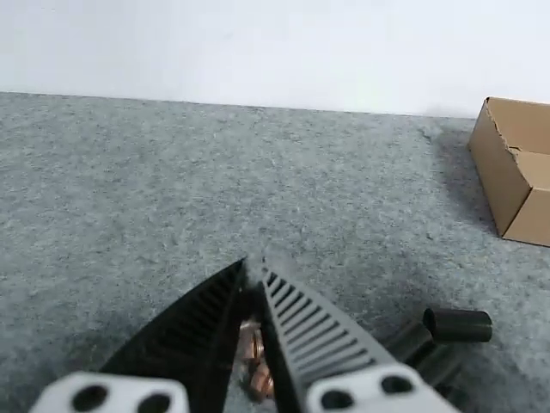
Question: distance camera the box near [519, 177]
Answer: Around 0.286 meters

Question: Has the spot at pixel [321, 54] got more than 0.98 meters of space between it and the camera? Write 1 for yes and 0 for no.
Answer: 0

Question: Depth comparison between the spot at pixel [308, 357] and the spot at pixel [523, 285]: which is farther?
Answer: The spot at pixel [523, 285]

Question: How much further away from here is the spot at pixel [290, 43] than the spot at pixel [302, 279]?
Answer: Around 0.154 meters

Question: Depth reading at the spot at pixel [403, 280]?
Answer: Around 0.259 meters

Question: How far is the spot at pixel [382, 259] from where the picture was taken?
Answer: Around 0.273 meters

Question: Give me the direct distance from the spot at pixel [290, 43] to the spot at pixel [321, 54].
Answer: Around 0.035 meters

